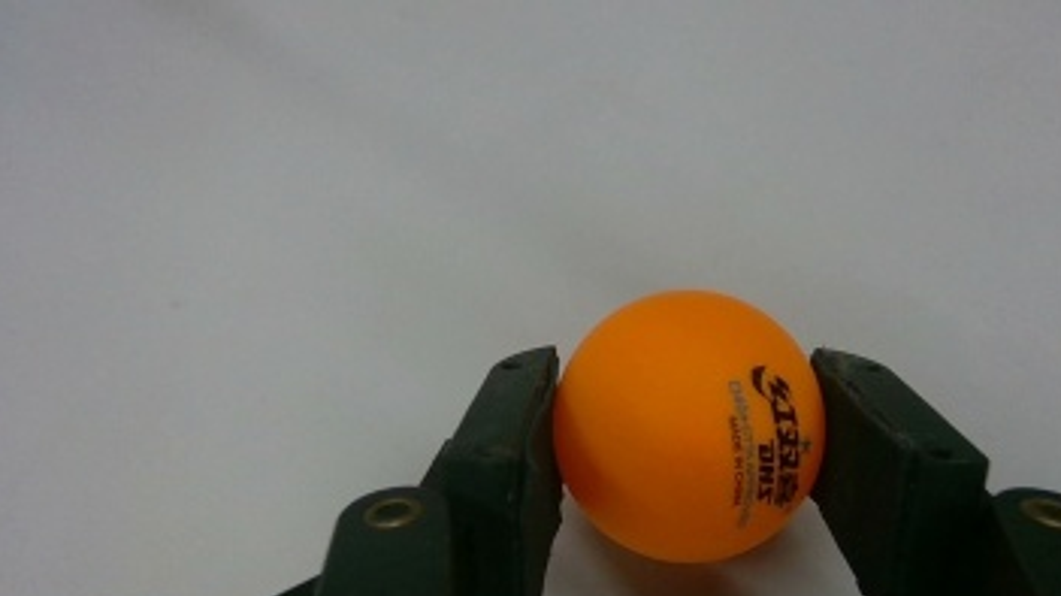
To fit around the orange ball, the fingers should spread 1.3 inches.
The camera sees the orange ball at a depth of 2.8 inches.
